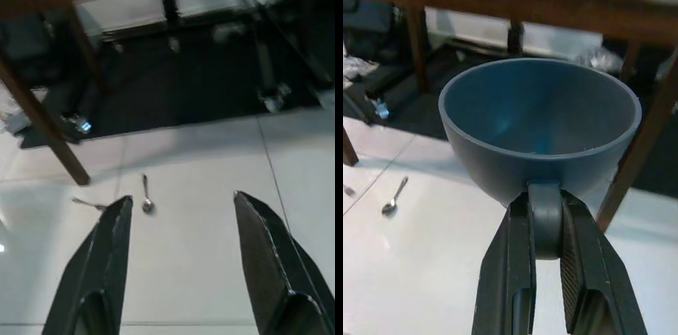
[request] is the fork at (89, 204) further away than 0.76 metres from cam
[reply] Yes
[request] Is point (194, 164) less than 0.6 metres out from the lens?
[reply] No
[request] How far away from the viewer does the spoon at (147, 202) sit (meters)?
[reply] 0.914 metres from the camera.
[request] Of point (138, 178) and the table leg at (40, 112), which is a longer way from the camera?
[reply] Probably point (138, 178).
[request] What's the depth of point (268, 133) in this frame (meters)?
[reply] About 1.023 metres.
